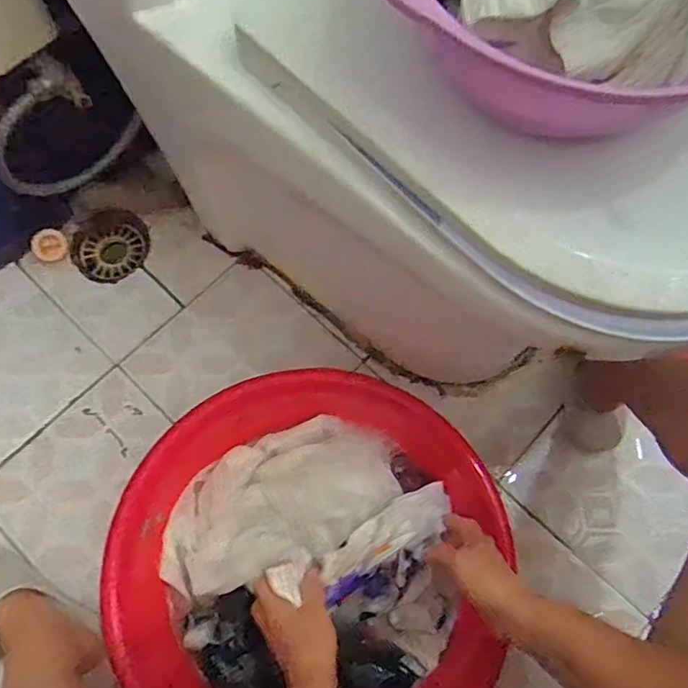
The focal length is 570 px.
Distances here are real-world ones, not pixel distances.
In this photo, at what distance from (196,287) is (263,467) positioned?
306mm

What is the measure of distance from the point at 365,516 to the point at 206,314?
0.368 meters

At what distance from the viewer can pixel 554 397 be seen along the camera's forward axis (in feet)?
2.477

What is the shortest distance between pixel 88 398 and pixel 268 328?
265 millimetres

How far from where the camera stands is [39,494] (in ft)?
2.457

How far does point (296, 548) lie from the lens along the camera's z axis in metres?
0.642

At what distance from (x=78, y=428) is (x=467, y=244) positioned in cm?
61.1

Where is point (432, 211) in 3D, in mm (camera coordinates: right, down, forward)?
(62, -93, 404)

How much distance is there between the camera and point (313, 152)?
462 mm

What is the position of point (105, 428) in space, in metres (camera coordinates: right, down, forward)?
(-0.323, 0.115, 0.776)

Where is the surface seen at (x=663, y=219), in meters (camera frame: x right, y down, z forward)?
(0.523, -0.202, 0.935)

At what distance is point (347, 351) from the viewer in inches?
31.83

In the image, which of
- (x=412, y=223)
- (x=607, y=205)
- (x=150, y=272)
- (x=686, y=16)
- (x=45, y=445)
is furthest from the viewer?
(x=150, y=272)

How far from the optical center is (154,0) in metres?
0.483

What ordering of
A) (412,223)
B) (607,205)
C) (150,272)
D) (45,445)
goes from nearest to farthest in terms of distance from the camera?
(607,205)
(412,223)
(45,445)
(150,272)

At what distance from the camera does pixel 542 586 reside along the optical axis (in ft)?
2.446

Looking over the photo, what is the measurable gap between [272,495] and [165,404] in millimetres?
227

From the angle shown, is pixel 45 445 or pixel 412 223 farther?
pixel 45 445

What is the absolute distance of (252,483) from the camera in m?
0.657

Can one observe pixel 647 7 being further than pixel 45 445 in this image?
No

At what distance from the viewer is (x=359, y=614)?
2.097 ft

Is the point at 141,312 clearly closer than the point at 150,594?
No

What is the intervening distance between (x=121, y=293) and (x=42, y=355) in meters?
0.138
